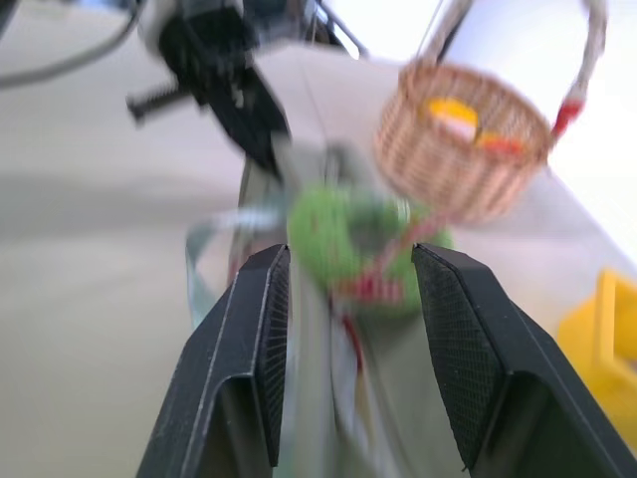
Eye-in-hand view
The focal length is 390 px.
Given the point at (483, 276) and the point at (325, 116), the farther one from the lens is the point at (325, 116).
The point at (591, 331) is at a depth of 13.1 in.
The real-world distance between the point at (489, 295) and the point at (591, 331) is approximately 13.5 in.
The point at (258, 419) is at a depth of 2.5 in.
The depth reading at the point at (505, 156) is 16.2 in.
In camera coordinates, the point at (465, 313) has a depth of 2.7 in.
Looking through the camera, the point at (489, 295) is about 2.7 in away.
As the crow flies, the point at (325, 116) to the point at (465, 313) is 19.8 in.
